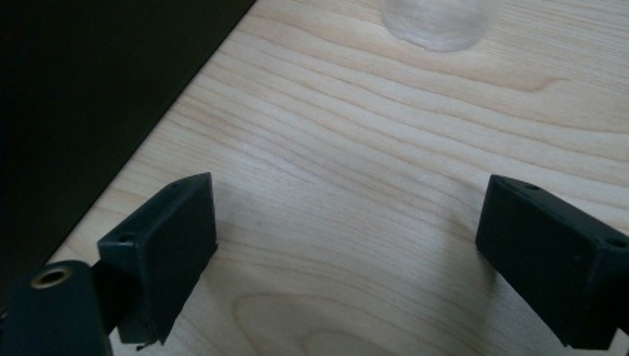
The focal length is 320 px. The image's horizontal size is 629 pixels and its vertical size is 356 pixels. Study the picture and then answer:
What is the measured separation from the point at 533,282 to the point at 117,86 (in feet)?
0.401

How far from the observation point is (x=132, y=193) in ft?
0.355

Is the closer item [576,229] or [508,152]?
[576,229]

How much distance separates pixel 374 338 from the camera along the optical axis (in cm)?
8.8

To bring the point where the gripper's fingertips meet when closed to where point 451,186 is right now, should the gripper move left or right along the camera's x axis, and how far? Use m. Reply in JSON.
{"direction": "right", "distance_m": 0.038}

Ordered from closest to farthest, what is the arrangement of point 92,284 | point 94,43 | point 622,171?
point 92,284 < point 94,43 < point 622,171

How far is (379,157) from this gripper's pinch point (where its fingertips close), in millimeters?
20

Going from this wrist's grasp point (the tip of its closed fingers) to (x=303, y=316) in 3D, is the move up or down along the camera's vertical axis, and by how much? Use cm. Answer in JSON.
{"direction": "down", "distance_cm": 3.3}

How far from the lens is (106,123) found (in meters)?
0.098

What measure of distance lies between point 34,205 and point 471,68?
15.7cm

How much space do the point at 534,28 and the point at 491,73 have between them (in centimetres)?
3.7

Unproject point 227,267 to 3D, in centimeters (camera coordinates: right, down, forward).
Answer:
(-2.6, 2.7, 9.7)

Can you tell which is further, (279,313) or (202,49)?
(202,49)

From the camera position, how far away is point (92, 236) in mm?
101

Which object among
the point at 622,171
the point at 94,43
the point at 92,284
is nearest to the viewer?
the point at 92,284

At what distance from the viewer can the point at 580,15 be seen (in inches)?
5.80

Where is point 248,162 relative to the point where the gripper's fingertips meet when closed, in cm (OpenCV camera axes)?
(-3.2, -1.2, 0.1)

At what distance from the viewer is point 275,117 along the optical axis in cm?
12.2

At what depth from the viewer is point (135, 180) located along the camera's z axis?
0.111 meters

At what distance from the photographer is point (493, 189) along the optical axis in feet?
0.270

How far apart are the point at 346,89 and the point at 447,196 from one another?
0.056 m

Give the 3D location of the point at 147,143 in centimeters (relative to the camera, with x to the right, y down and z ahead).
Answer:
(-6.1, -1.3, 11.7)

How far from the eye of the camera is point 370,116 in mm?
122

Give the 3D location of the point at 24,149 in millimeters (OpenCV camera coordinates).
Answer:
(-71, -7, 78)

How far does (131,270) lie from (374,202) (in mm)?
72

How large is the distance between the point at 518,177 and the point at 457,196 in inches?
0.92
